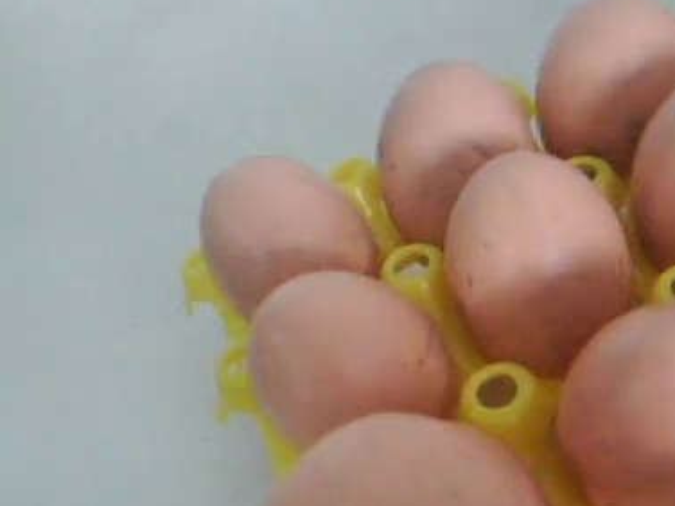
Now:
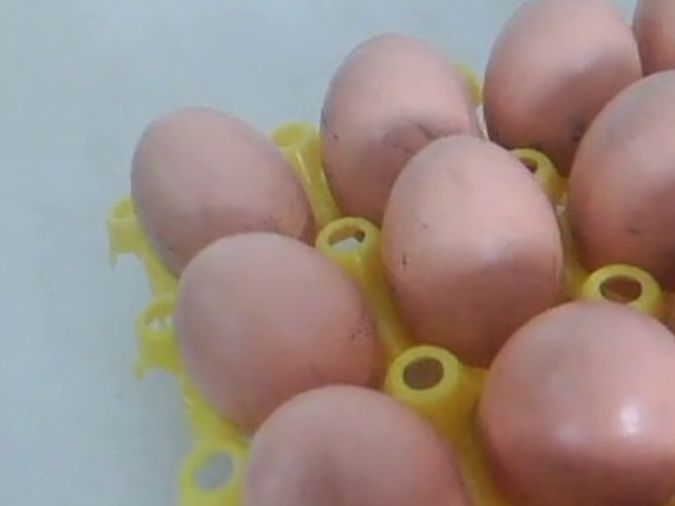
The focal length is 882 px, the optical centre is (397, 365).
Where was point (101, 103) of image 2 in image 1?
[170, 159]
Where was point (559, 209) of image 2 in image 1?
[622, 211]
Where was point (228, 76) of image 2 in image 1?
[287, 119]
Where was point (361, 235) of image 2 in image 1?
[425, 260]
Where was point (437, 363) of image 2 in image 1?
[510, 379]
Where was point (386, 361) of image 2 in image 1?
[460, 382]
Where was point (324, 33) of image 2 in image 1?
[375, 66]
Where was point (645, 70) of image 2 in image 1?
out of view
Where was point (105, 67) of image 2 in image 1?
[170, 125]
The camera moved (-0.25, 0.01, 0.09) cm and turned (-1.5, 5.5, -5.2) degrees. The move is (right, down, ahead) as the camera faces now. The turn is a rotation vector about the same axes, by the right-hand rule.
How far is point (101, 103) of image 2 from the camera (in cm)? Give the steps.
In image 1: (170, 159)
Lens distortion: small
With the camera's turn undone = (170, 159) rotated by (1.5, -5.5, 5.2) degrees = (97, 104)
Shift in x = 97 - 101 = -4 px, too small to triangulate
Depth ≈ 36.0 cm
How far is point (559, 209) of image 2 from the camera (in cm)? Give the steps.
In image 1: (622, 211)
Lens distortion: small
With the camera's turn undone = (622, 211) rotated by (1.5, -5.5, 5.2) degrees = (548, 207)
Shift in x = 548 - 559 = -11 px
Pixels from centre = 548 - 397 = 151 px
Depth = (focal length · move right - pixels from centre · move ahead) / shift = (882 · (-0.25) - 151 · 0.09) / (-11) = (-220.5 - 13.59) / (-11) = -234.09 / (-11) = 21.3 cm
